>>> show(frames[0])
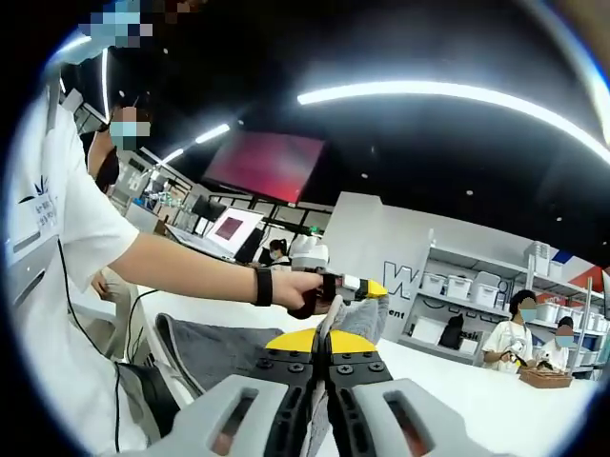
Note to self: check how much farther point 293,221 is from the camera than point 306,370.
Roughly 4.53m
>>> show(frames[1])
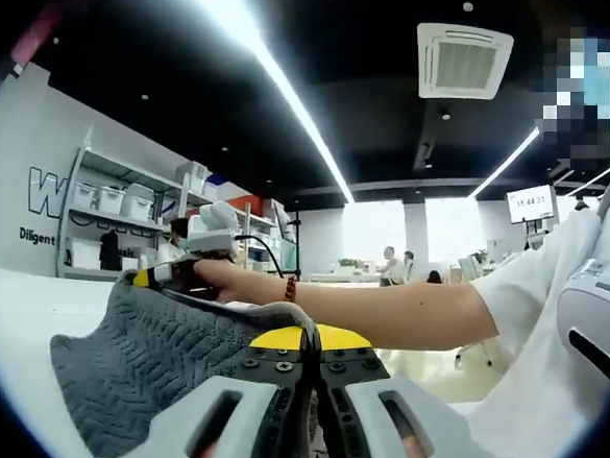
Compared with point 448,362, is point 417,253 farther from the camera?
Yes
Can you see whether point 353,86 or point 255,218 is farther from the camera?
Point 255,218
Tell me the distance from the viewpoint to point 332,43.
Roughly 1.58m
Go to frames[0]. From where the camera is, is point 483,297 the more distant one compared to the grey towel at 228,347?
Yes
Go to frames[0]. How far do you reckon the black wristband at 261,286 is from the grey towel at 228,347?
Roughly 0.13m
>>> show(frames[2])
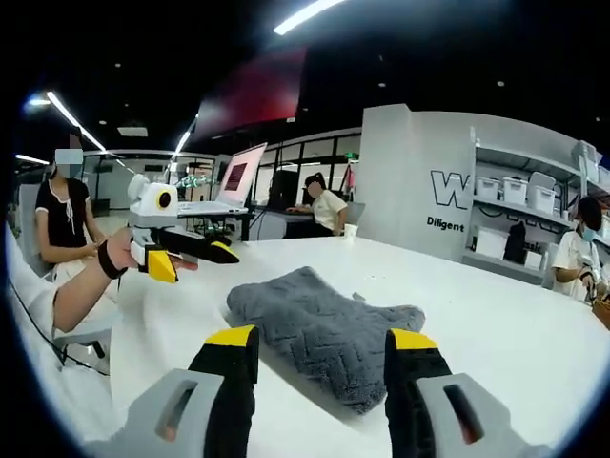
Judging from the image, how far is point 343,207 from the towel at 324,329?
Roughly 1.98m
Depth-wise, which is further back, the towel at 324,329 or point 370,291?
Point 370,291
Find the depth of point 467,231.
Roughly 1.56m
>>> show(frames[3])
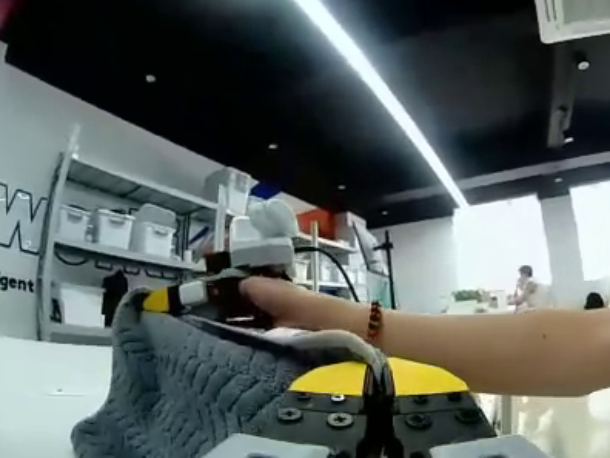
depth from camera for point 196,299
Roughly 0.30m
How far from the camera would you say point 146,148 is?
Roughly 2.98m
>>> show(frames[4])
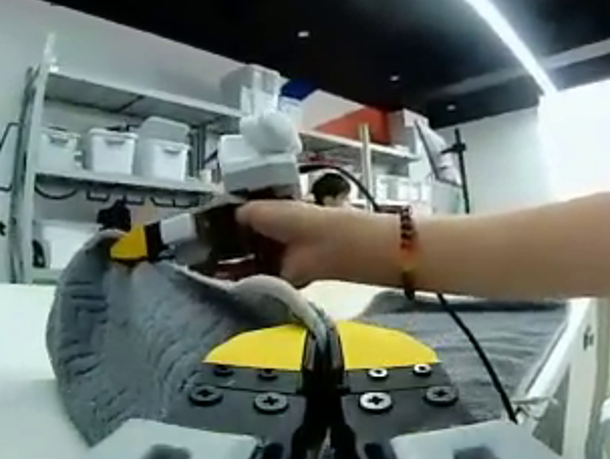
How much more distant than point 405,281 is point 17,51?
Roughly 1.96m
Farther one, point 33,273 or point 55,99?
Point 55,99
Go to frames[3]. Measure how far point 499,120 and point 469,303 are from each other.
Roughly 2.18m
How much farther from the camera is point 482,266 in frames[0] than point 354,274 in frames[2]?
1.32m
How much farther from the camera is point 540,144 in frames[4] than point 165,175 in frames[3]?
1.96m
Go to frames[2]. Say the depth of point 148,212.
Roughly 0.20m
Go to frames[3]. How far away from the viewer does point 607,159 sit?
Roughly 3.44m
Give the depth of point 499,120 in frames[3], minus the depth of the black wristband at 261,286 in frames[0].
2.84m
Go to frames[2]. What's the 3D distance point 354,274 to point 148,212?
Roughly 0.50m
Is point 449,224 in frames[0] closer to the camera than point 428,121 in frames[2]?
No
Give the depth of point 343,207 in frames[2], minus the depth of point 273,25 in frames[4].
-1.14m
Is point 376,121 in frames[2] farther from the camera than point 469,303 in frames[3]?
No
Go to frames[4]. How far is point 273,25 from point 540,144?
Roughly 3.99m
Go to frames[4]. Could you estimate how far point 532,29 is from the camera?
Roughly 3.60m
